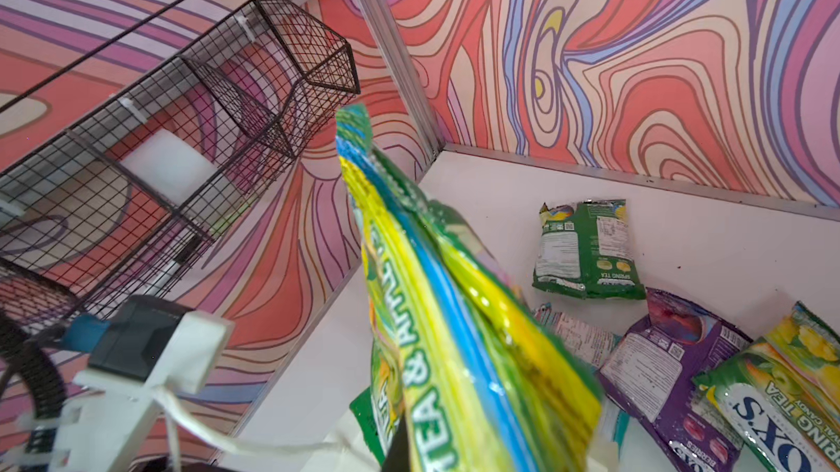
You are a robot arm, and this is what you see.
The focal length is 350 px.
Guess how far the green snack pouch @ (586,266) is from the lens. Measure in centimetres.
46.4 cm
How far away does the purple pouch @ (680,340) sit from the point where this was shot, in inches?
14.1 in
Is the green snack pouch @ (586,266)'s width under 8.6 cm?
no
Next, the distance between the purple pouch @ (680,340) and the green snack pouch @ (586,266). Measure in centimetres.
13.0 cm
